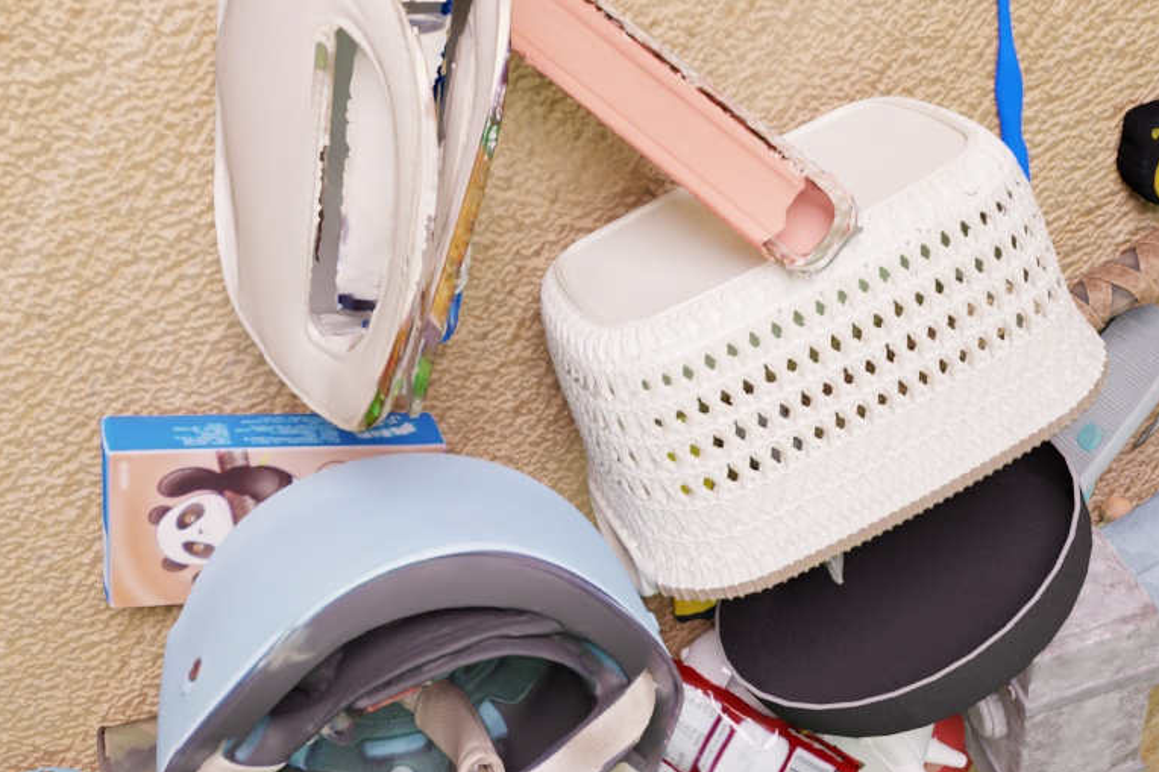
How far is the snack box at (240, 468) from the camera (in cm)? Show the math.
Opposite edges: (100, 448), (445, 446)
Actual size ≈ 16.4 cm
Size in pixels = √((445 − 100)² + (448 − 446)²) = 345 px
Focal length ≈ 1390 px
Depth = focal length × actual size ÷ size in pixels = 1390 × 16.4 ÷ 345 = 66.1 cm
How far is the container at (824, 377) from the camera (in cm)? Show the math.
Opposite edges: (584, 456), (1046, 223)
Actual size ≈ 23.6 cm
Size in pixels = √((1046 − 584)² + (456 − 223)²) = 517 px
Depth = focal length × actual size ÷ size in pixels = 1390 × 23.6 ÷ 517 = 63.5 cm
